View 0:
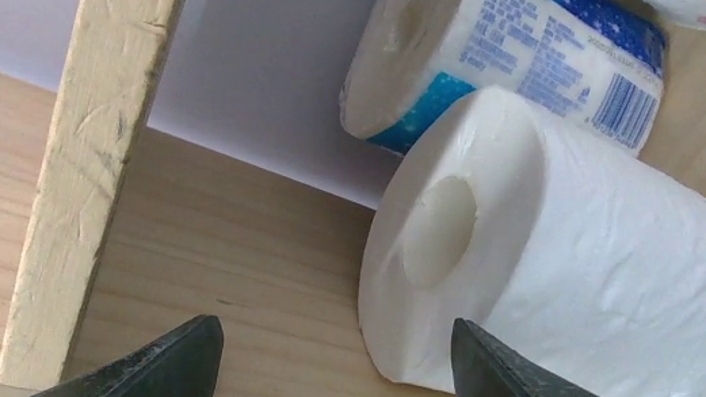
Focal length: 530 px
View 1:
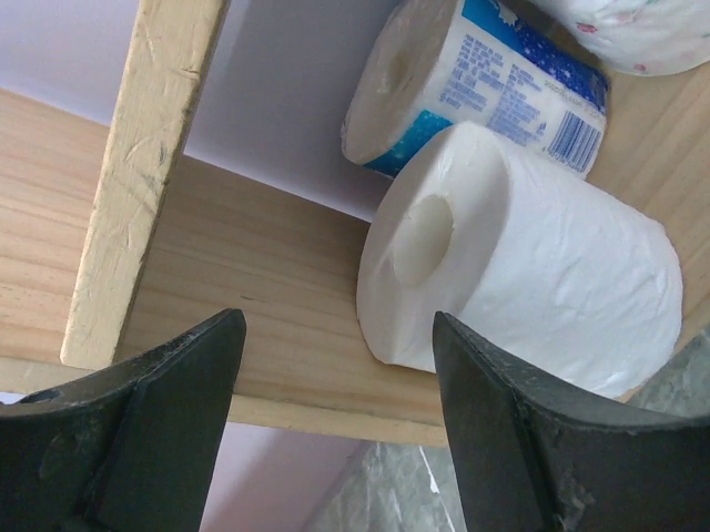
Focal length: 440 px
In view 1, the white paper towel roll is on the right.
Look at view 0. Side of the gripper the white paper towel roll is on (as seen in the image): right
